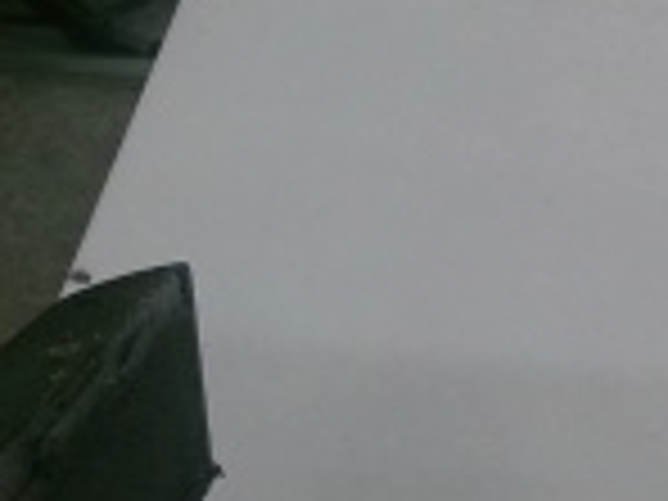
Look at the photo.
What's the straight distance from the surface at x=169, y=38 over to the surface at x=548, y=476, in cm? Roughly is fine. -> ~16 centimetres
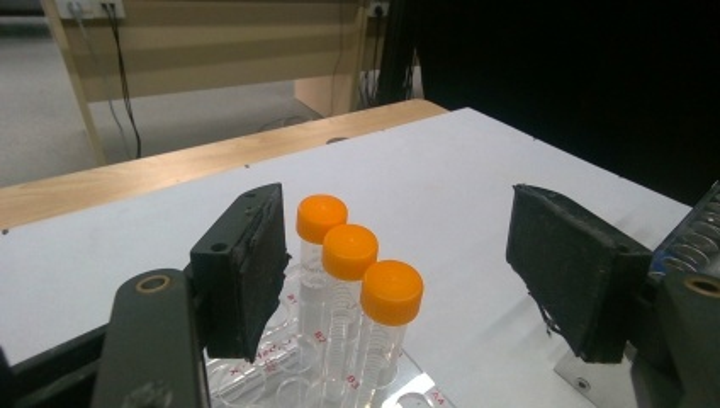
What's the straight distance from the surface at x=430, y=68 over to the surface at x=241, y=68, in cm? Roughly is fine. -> ~78 centimetres
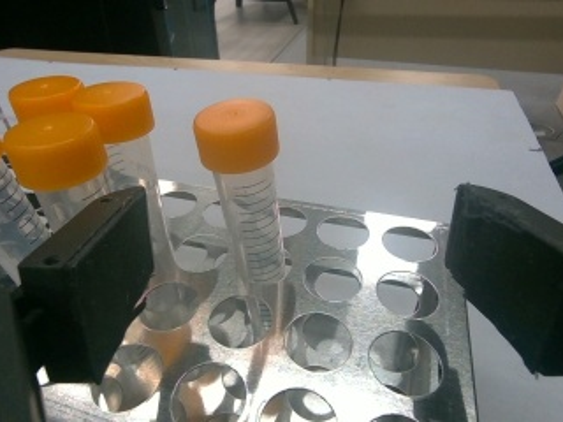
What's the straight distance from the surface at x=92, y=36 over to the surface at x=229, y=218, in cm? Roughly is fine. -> ~159 centimetres
